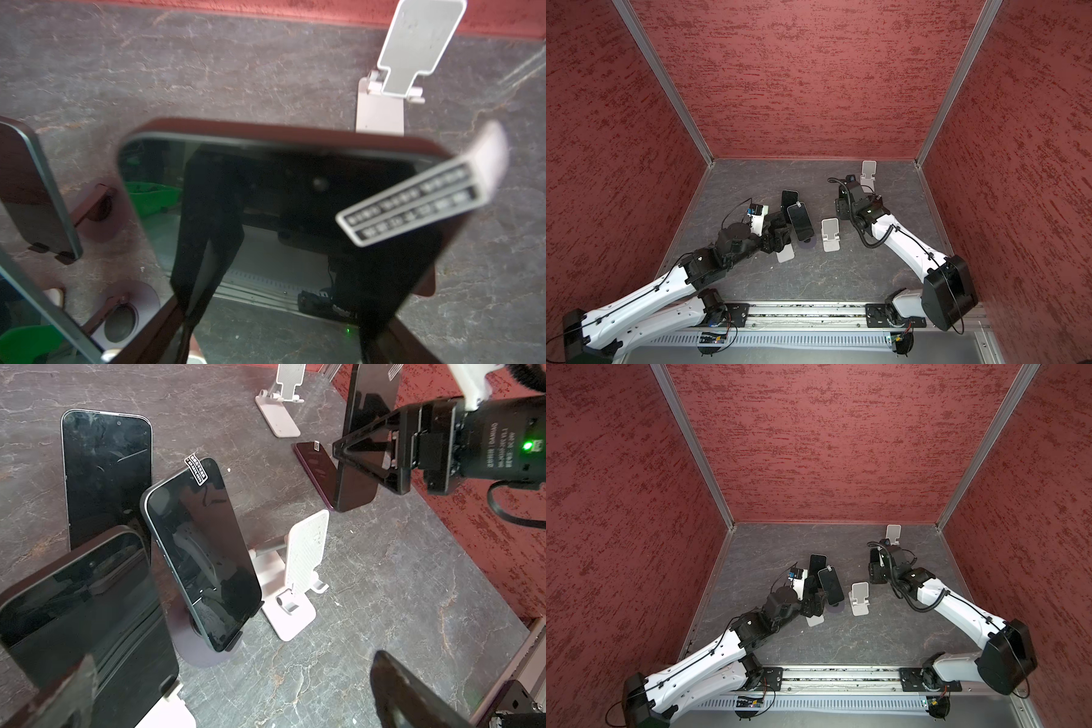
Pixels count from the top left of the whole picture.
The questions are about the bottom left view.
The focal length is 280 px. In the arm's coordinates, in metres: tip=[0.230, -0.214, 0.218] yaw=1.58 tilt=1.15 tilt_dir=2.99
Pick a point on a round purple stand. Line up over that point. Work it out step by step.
Round purple stand: at (197, 650)
Spot straight below the gripper: (151, 714)
Error right in the image ≈ 0.038 m
Error up in the image ≈ 0.053 m
Image right, in the arm's axes = (cos(yaw), sin(yaw)) = (cos(1.58), sin(1.58)) = (-0.009, 1.000)
Image up, in the arm's axes = (-sin(yaw), cos(yaw)) = (-1.000, -0.009)
Move = error right × image right + error up × image up = 0.038 × (-0.009, 1.000) + 0.053 × (-1.000, -0.009) = (-0.053, 0.038) m
Goal = tip + move = (0.230, -0.214) + (-0.053, 0.038) = (0.177, -0.176) m
Length of the move = √((-0.053)² + 0.038²) = 0.065 m
Lined up already (within 0.02 m)? 0.065 ≥ 0.02, so no
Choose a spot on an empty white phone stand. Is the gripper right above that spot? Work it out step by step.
Empty white phone stand: at (296, 573)
Spot straight below the gripper: (151, 714)
Error right in the image ≈ 0.123 m
Error up in the image ≈ 0.114 m
Image right, in the arm's axes = (cos(yaw), sin(yaw)) = (cos(1.58), sin(1.58)) = (-0.009, 1.000)
Image up, in the arm's axes = (-sin(yaw), cos(yaw)) = (-1.000, -0.009)
Move = error right × image right + error up × image up = 0.123 × (-0.009, 1.000) + 0.114 × (-1.000, -0.009) = (-0.115, 0.122) m
Goal = tip + move = (0.230, -0.214) + (-0.115, 0.122) = (0.115, -0.092) m
Length of the move = √((-0.115)² + 0.122²) = 0.168 m
Lined up (within 0.02 m)? 0.168 ≥ 0.02, so no
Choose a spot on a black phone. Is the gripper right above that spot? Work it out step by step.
Black phone: at (358, 485)
Spot straight below the gripper: (151, 714)
Error right in the image ≈ 0.174 m
Error up in the image ≈ 0.190 m
Image right, in the arm's axes = (cos(yaw), sin(yaw)) = (cos(1.58), sin(1.58)) = (-0.009, 1.000)
Image up, in the arm's axes = (-sin(yaw), cos(yaw)) = (-1.000, -0.009)
Move = error right × image right + error up × image up = 0.174 × (-0.009, 1.000) + 0.190 × (-1.000, -0.009) = (-0.192, 0.172) m
Goal = tip + move = (0.230, -0.214) + (-0.192, 0.172) = (0.038, -0.042) m
Length of the move = √((-0.192)² + 0.172²) = 0.258 m
Lined up (within 0.02 m)? 0.258 ≥ 0.02, so no
